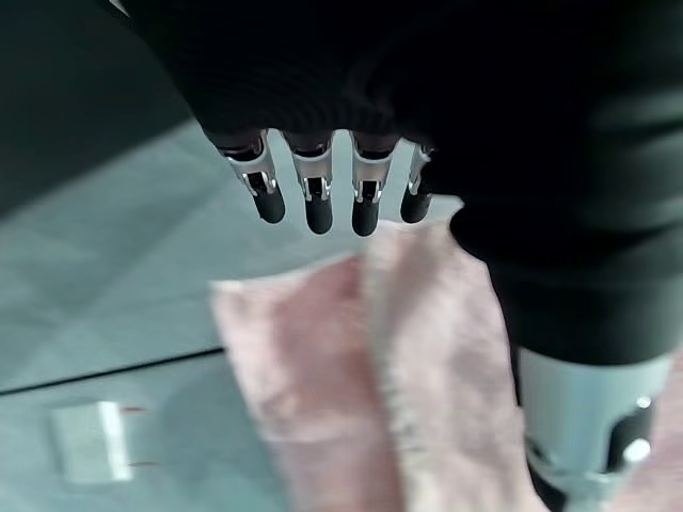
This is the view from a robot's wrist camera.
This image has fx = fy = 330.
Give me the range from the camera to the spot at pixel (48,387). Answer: 0.368 metres
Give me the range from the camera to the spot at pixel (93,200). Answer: 0.349 metres
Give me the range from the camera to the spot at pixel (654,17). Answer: 0.036 metres
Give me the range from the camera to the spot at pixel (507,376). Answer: 0.225 metres
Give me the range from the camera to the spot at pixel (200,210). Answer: 0.314 metres
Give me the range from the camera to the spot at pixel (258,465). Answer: 0.298 metres
